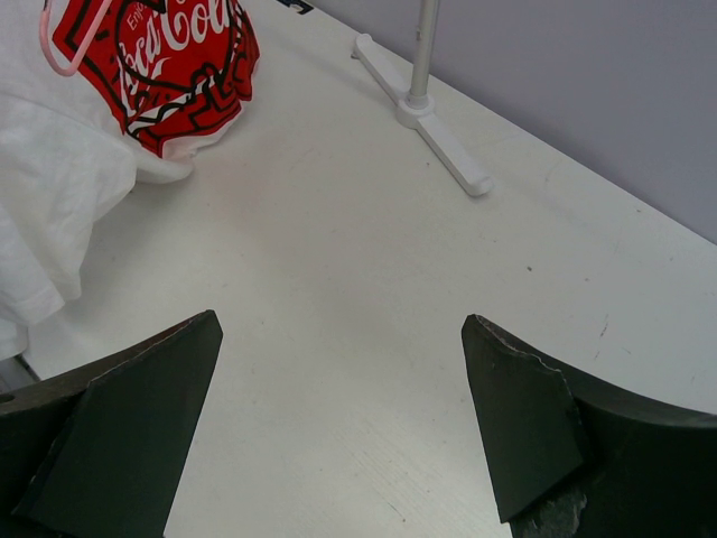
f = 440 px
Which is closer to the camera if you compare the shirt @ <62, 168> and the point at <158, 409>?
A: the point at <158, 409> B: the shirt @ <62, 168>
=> A
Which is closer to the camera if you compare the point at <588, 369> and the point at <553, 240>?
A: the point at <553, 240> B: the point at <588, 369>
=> B
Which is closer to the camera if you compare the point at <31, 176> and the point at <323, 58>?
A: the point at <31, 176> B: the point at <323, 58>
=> A
